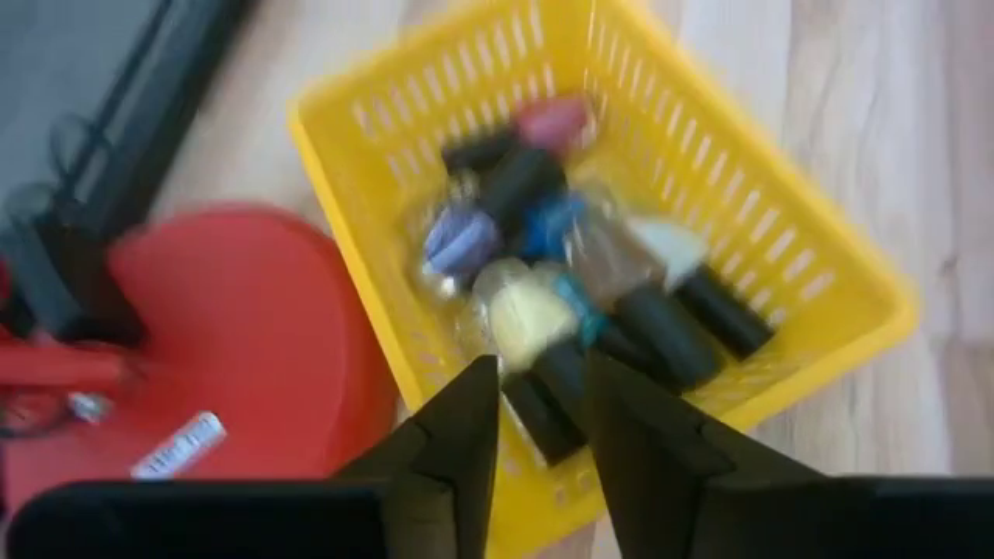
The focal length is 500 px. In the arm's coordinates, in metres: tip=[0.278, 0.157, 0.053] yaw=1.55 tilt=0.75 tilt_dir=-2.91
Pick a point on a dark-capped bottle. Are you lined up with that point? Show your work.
Dark-capped bottle: pixel (547, 407)
Where the gripper would land, going straight down: (566, 397)
Offset right in the picture ≈ -0.006 m
Offset up in the picture ≈ -0.002 m
Picture right, in the arm's axes = (cos(yaw), sin(yaw)) = (cos(1.55), sin(1.55)) = (0.021, 1.000)
Picture up, in the arm's axes = (-sin(yaw), cos(yaw)) = (-1.000, 0.021)
Move = offset right · picture right + offset up · picture up = -0.006 · (0.021, 1.000) + (-0.002) · (-1.000, 0.021) = (0.002, -0.006) m
Target = tip + move = (0.278, 0.157) + (0.002, -0.006) = (0.280, 0.151) m
Distance to move = √(0.002² + (-0.006)²) = 0.006 m
Lined up (within 0.02 m)? 0.006 < 0.02, so yes
